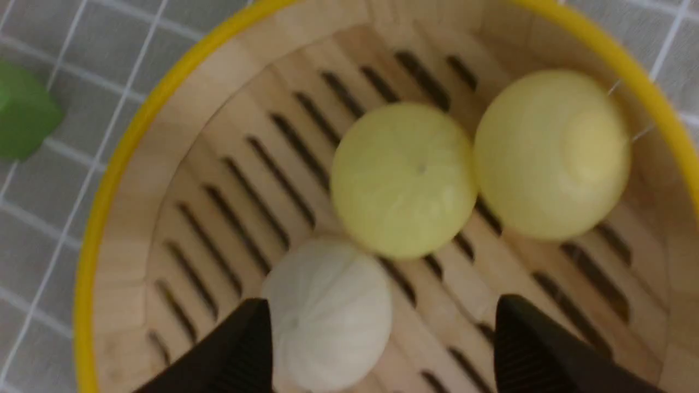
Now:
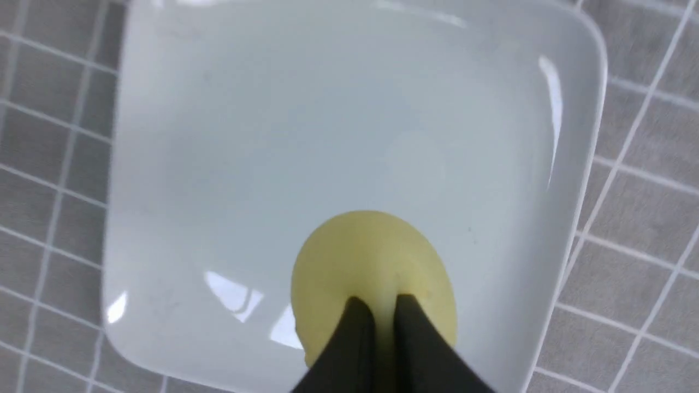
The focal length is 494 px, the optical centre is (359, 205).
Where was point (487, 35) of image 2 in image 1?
out of view
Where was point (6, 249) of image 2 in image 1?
out of view
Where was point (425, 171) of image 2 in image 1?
out of view
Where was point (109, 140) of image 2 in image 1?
out of view
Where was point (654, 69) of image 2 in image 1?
out of view
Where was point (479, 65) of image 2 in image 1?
out of view
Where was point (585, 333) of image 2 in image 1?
out of view
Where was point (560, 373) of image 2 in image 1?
out of view
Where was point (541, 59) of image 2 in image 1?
out of view
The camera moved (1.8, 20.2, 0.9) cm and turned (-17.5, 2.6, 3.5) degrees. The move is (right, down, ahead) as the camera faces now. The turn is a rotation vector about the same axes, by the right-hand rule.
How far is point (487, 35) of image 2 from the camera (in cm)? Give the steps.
Same point in image 1: out of view, so can't triangulate
Depth ~ 24.5 cm
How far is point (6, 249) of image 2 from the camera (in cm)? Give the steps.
Same point in image 1: out of view, so can't triangulate
Depth ~ 32.3 cm
